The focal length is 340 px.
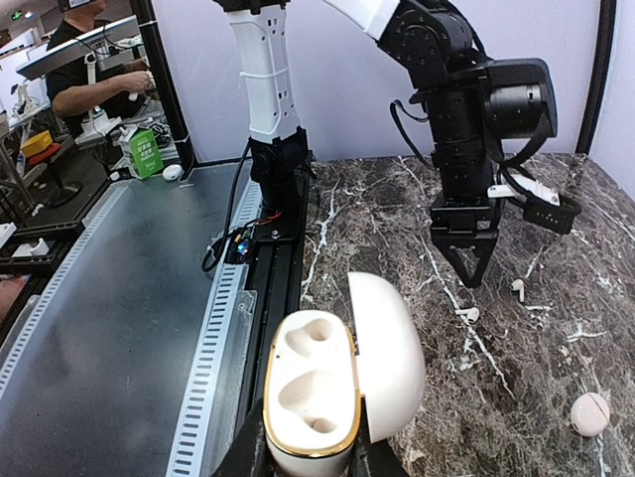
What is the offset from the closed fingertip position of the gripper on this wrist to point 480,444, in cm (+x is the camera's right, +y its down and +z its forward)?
(17.1, 15.1, 17.2)

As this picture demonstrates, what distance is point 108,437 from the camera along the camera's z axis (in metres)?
0.31

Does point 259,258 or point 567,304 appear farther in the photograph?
point 259,258

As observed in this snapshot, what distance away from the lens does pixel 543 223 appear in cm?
27.1

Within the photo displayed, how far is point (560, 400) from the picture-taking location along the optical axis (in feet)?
0.90

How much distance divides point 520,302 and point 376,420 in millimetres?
411

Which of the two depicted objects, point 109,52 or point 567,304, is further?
point 109,52

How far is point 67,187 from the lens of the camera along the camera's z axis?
2.70 metres

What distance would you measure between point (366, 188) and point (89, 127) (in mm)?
1087

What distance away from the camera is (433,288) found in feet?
1.40

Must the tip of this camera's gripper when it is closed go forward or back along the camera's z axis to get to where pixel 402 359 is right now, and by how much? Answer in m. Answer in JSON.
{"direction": "back", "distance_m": 0.019}

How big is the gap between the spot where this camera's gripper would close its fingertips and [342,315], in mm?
327

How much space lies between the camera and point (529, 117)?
22.5cm

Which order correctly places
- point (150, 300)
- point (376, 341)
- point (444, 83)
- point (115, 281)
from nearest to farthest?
1. point (376, 341)
2. point (444, 83)
3. point (150, 300)
4. point (115, 281)

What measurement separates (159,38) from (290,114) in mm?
390

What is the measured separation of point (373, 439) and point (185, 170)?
78.5cm

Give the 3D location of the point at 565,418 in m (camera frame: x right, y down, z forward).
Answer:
(0.276, 0.193, 0.258)

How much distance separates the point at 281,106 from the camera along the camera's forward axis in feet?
1.47

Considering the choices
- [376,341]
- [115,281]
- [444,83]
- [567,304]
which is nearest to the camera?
[376,341]

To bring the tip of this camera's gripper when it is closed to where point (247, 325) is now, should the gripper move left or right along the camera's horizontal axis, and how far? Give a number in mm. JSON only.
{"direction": "left", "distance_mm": 77}

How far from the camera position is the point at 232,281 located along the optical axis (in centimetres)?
47.9

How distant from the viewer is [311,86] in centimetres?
65.1

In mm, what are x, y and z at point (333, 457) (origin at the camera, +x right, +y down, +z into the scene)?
(5, 46, 62)

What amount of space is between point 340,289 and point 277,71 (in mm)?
303

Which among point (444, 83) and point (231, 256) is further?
point (231, 256)

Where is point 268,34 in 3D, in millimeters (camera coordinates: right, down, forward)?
(-51, -260, 377)

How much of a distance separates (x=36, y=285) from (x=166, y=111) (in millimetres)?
468
